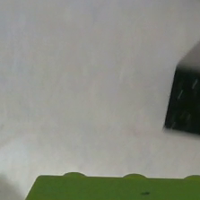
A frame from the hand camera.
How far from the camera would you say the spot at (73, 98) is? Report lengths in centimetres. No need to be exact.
About 20 centimetres.
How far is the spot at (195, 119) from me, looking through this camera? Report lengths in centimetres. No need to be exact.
About 16 centimetres.
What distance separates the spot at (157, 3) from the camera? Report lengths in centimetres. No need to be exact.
About 18 centimetres.
